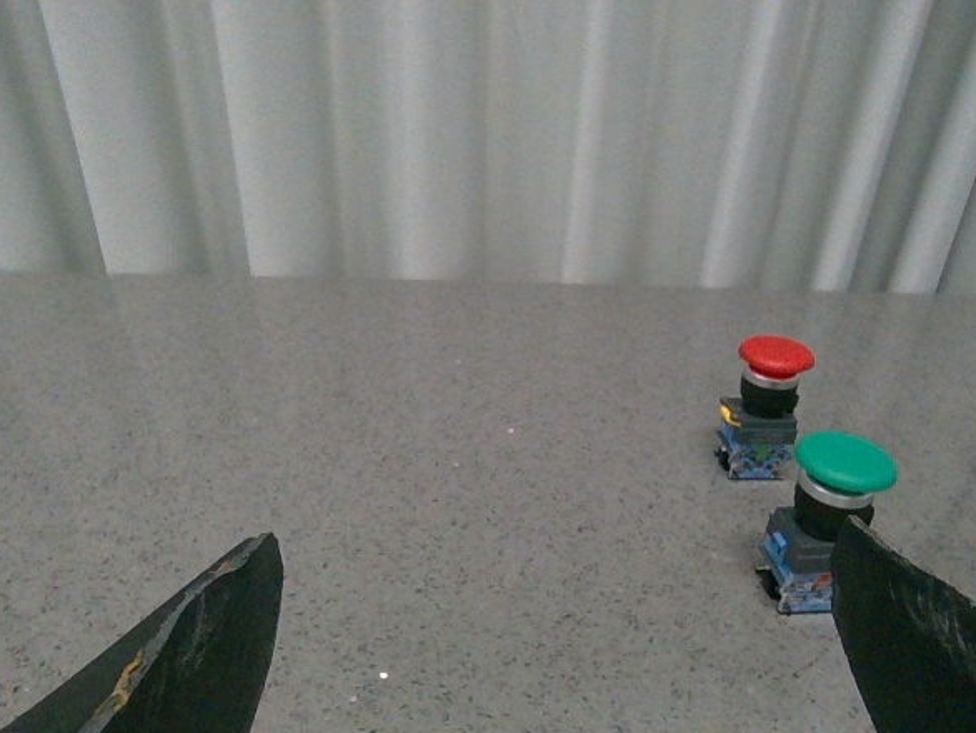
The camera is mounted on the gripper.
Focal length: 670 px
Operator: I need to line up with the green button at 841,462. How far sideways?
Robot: 134 millimeters right, more or less.
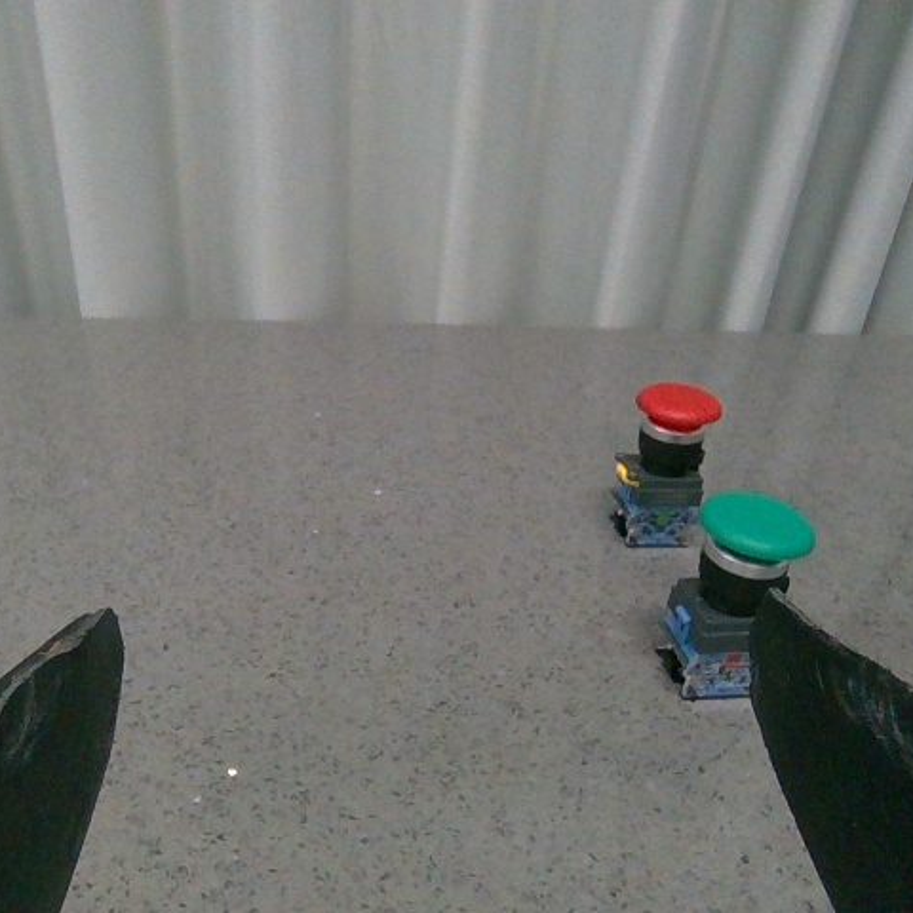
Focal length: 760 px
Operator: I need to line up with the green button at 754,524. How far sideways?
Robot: 133 millimeters right, more or less.
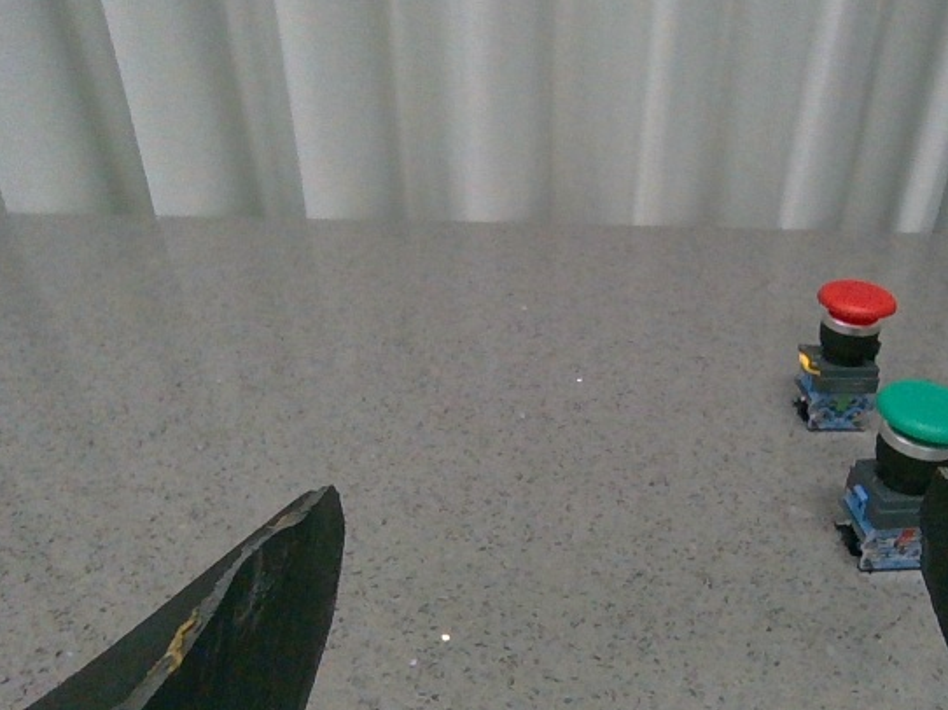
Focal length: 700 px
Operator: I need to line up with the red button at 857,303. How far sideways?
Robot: 141 millimeters right, more or less.
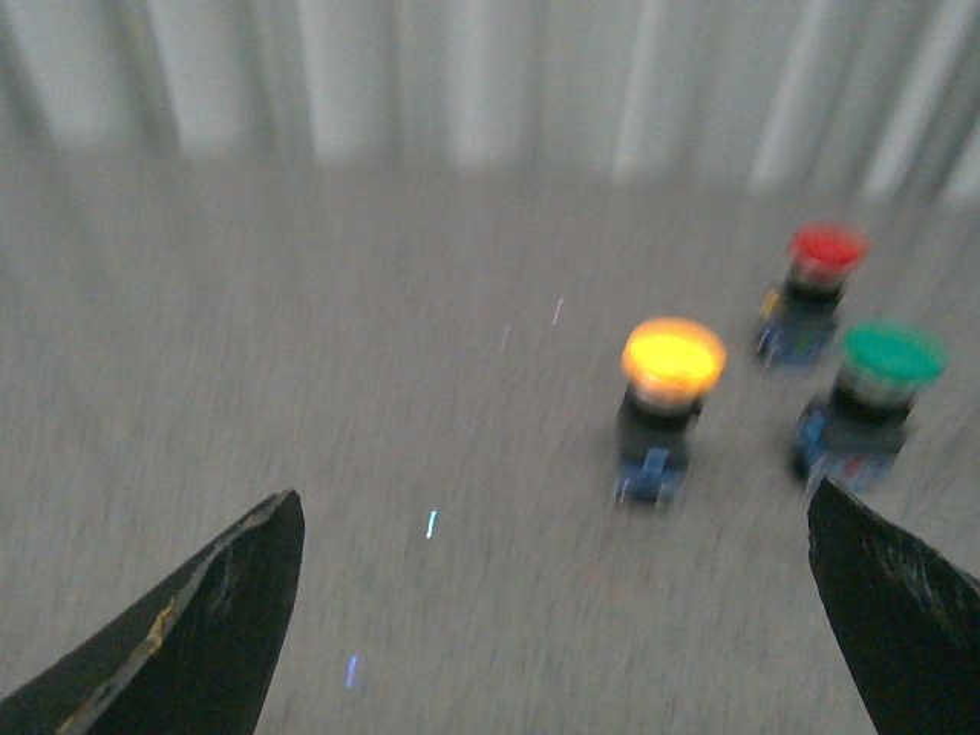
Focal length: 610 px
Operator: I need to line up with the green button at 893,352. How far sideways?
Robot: 155 millimeters right, more or less.
